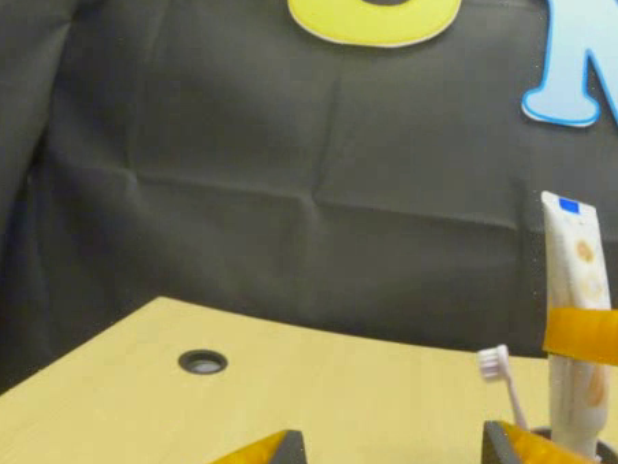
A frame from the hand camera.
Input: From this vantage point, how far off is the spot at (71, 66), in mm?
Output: 760 mm
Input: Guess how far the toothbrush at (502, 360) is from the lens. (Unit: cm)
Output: 23.1 cm
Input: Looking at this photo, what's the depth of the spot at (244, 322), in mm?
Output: 650 mm
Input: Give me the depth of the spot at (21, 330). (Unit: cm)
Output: 81.9 cm
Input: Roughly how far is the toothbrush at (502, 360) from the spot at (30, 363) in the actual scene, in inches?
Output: 40.4 in
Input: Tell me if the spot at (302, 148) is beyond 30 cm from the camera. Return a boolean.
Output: true
